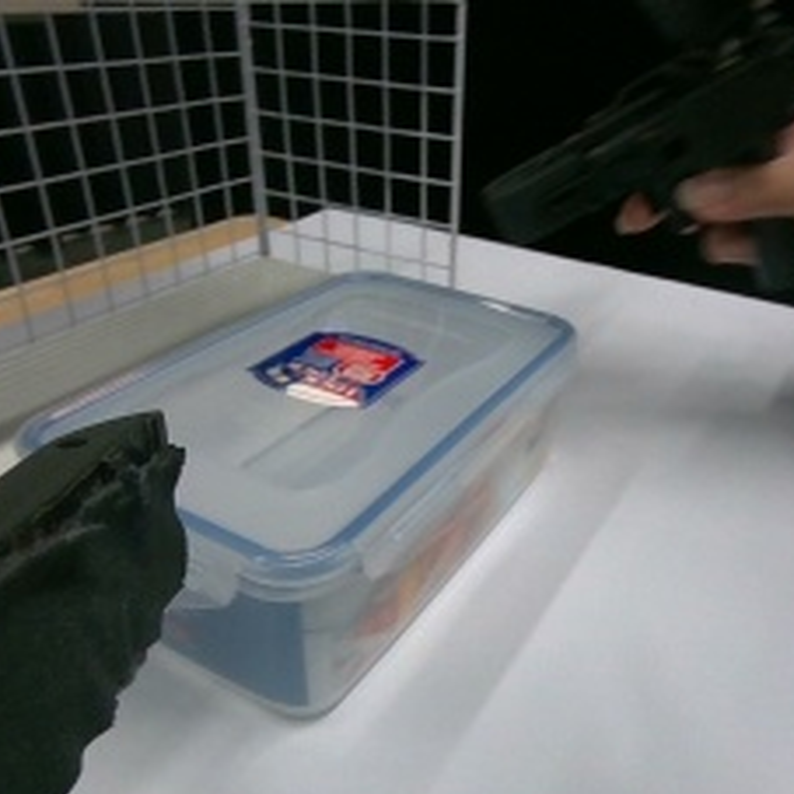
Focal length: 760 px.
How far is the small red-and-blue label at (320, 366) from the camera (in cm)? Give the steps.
Actual size ≈ 5.1 cm
Endpoints: (269, 358), (400, 380)
Size in pixels = √((400 − 269)² + (380 − 358)²) = 133 px
Depth = focal length × actual size ÷ size in pixels = 760 × 5.1 ÷ 133 = 29.1 cm
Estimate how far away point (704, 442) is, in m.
0.38
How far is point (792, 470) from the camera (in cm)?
36.4
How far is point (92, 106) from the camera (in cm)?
50.4
